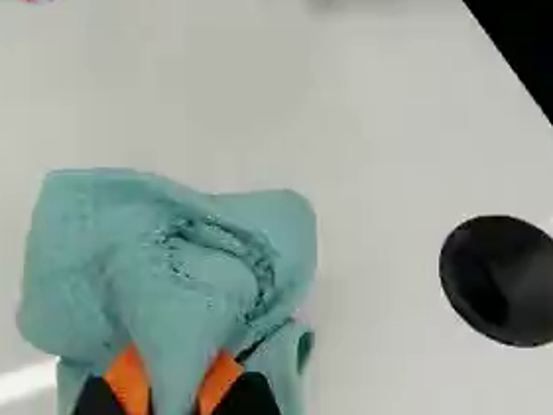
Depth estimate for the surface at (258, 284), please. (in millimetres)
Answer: The range from the camera to the surface at (258, 284) is 163 mm.
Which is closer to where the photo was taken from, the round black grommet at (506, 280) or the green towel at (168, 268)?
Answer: Of the two, the round black grommet at (506, 280) and the green towel at (168, 268), the one nearest the camera is the green towel.
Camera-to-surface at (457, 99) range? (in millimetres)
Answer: Judging by eye, the surface at (457, 99) is 406 mm from the camera.
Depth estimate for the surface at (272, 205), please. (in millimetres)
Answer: From the lens, the surface at (272, 205) is about 184 mm away.
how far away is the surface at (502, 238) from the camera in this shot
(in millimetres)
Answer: The distance from the camera to the surface at (502, 238) is 355 mm.
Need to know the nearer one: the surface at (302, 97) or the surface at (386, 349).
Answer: Of the surface at (302, 97) and the surface at (386, 349), nearest the camera position is the surface at (386, 349).
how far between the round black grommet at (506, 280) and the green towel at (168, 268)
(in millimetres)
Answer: Measured point to point, the round black grommet at (506, 280) and the green towel at (168, 268) are 267 mm apart.
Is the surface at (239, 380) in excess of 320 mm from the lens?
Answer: No
